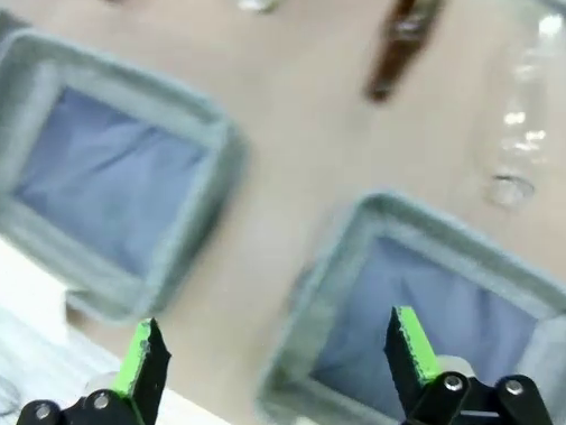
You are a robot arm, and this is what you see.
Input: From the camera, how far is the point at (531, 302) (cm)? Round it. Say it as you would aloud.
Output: thirty-seven centimetres
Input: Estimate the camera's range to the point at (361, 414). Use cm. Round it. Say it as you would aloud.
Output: thirty-seven centimetres
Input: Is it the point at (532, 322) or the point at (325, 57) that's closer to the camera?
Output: the point at (532, 322)
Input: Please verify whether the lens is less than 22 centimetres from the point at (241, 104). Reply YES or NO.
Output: NO
